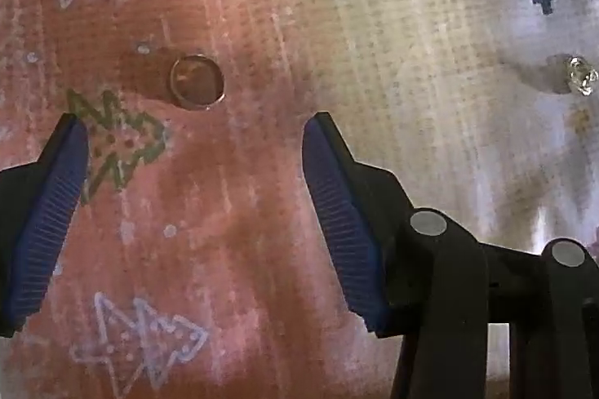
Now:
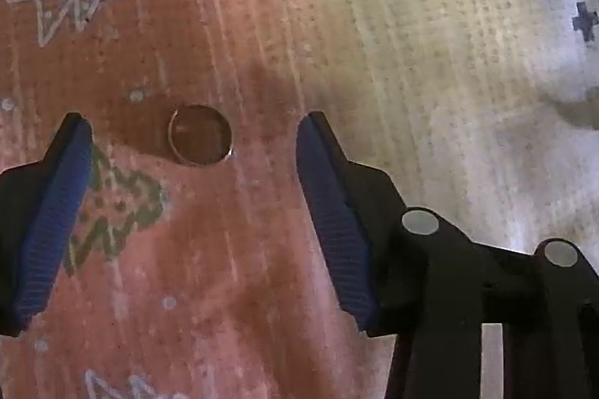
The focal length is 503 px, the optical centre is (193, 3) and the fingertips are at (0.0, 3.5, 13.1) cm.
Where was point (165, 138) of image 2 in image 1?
[168, 85]
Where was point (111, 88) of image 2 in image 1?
[122, 43]
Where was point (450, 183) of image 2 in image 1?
[417, 131]
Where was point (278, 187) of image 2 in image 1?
[265, 129]
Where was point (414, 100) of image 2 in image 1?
[382, 57]
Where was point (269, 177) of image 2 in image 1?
[257, 120]
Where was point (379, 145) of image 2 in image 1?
[352, 95]
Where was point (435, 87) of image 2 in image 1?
[402, 46]
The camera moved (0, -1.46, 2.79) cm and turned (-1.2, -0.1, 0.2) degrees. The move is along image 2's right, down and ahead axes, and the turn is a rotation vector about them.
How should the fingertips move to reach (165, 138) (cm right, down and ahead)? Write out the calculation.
In image 1: (168, 85)
Lens distortion: small
With the camera's turn undone = (168, 85) rotated by (1.2, 0.1, -0.2) degrees = (169, 74)
Parallax in y = 74 − 138 = -64 px
Pixels from centre = 74 − 3 = 71 px
Depth = (focal length × move down − pixels from centre × move ahead) ÷ parallax = (503 × (-1.46) − 71 × 2.79) ÷ (-64) = (-734.38 − 198.09) ÷ (-64) = -932.47 ÷ (-64) = 14.6 cm
Right of the camera = (x − centre x) × depth ÷ focal length = (165 − 193) × 14.6 ÷ 503 = -0.8 cm
Down from the camera = (y − centre y) × depth ÷ focal length = (138 − 3) × 14.6 ÷ 503 = 3.9 cm
From the fingertips = (right, down, depth) − fingertips = (-0.8, 3.9, 14.6) − (0.0, 3.5, 13.1) = (-0.8, 0.4, 1.5) cm
If I closed now, would that point be between the fingertips? maybe
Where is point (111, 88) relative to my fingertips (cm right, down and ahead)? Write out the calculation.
In image 1: (122, 43)
Lens distortion: small
With the camera's turn undone = (122, 43) rotated by (1.2, 0.1, -0.2) degrees = (123, 33)
Parallax in y = 33 − 88 = -55 px
Pixels from centre = 33 − 3 = 30 px
Depth = (focal length × move down − pixels from centre × move ahead) ÷ parallax = (503 × (-1.46) − 30 × 2.79) ÷ (-55) = (-734.38 − 83.7) ÷ (-55) = -818.08 ÷ (-55) = 14.9 cm
Right of the camera = (x − centre x) × depth ÷ focal length = (111 − 193) × 14.9 ÷ 503 = -2.4 cm
Down from the camera = (y − centre y) × depth ÷ focal length = (88 − 3) × 14.9 ÷ 503 = 2.5 cm
From the fingertips = (right, down, depth) − fingertips = (-2.4, 2.5, 14.9) − (0.0, 3.5, 13.1) = (-2.4, -1.0, 1.8) cm
If I closed now, would that point be between the fingertips? no
